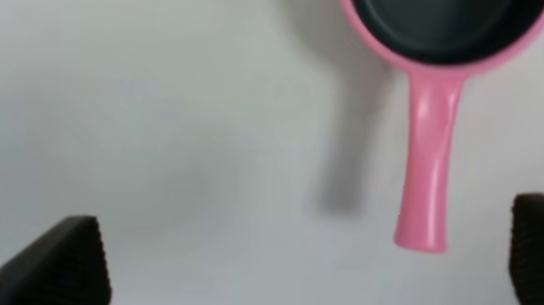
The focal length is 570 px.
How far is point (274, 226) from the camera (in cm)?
27.9
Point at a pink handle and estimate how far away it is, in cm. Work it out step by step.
Location: (435, 96)
Opposite edges: (420, 251), (436, 78)
Size in the image = √((436 - 420)² + (251 - 78)²) = 174 px
Physical size ≈ 6.7 cm
Distance from the camera = focal length · physical size / size in the image = 570 · 6.7 / 174 = 21.9 cm
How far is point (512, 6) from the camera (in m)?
0.243
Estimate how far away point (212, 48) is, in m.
0.274
